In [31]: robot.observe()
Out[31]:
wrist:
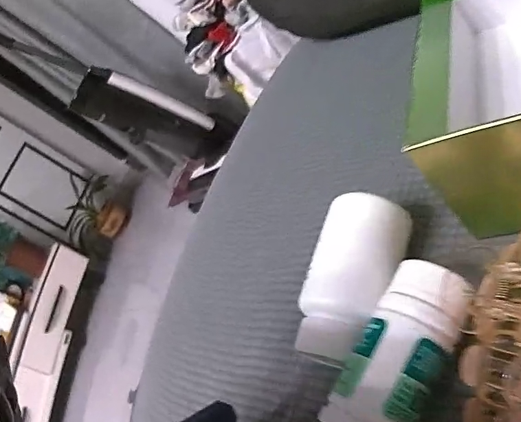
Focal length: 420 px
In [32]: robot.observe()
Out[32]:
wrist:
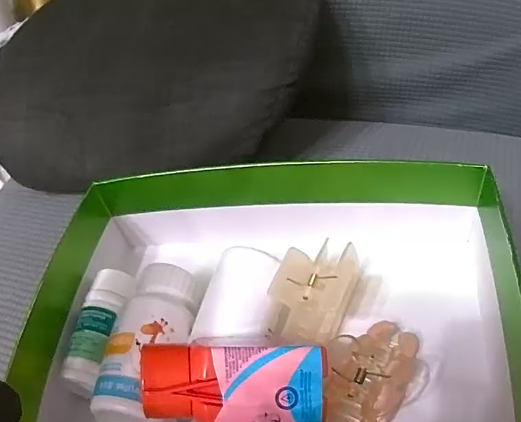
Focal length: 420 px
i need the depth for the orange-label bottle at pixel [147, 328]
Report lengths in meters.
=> 0.221
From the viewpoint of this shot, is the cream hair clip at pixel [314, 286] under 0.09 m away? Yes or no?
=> No
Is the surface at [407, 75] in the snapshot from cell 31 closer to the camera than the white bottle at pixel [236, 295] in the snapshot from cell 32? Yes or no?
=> No
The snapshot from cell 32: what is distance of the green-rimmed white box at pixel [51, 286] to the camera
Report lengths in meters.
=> 0.248
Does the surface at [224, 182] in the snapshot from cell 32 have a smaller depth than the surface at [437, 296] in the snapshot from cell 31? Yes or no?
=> No
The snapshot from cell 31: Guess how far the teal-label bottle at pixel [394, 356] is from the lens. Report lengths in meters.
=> 0.145
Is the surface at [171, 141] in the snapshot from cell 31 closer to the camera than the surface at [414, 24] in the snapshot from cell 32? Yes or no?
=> No
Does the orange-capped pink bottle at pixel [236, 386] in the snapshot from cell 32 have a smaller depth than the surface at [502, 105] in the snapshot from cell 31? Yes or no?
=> Yes
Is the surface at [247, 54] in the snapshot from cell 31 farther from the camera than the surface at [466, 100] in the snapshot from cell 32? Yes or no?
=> Yes
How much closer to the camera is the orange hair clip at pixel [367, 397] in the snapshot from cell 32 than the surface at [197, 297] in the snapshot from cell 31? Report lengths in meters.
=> 0.164
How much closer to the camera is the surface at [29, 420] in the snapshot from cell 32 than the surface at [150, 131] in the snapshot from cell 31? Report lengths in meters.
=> 1.088
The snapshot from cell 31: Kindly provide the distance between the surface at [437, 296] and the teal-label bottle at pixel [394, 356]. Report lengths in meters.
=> 0.029
